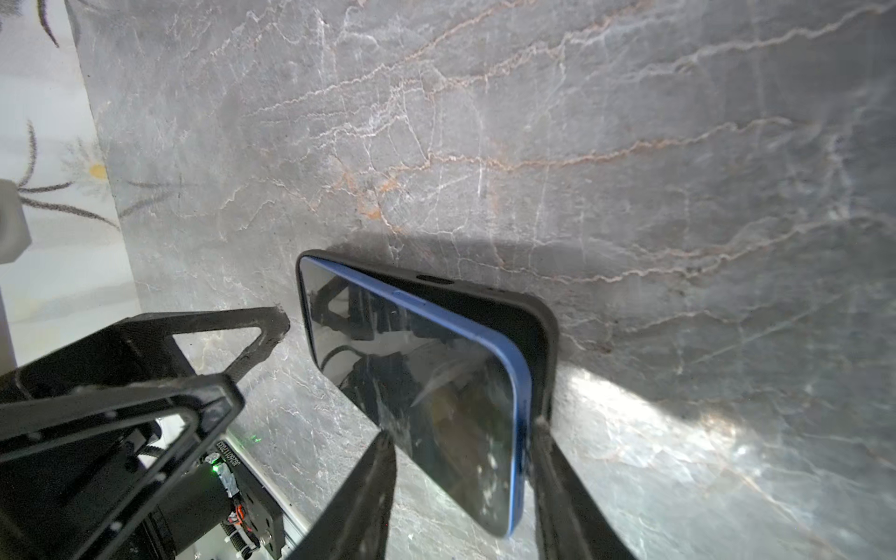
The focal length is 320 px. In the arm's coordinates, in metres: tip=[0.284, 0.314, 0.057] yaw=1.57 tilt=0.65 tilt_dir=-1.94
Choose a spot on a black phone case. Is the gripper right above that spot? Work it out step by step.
Black phone case: at (543, 339)
Going straight down, the gripper lands at: (483, 418)
Error right in the image ≈ 0.011 m
Error up in the image ≈ 0.020 m
Image right, in the arm's axes = (cos(yaw), sin(yaw)) = (cos(1.57), sin(1.57)) = (0.001, 1.000)
Image up, in the arm's axes = (-sin(yaw), cos(yaw)) = (-1.000, 0.001)
Move = error right · image right + error up · image up = 0.011 · (0.001, 1.000) + 0.020 · (-1.000, 0.001) = (-0.020, 0.011) m
New position = tip + move = (0.284, 0.314) + (-0.020, 0.011) = (0.264, 0.325) m
Length of the move = √((-0.020)² + 0.011²) = 0.023 m
Lined up (within 0.02 m)? 0.023 ≥ 0.02, so no
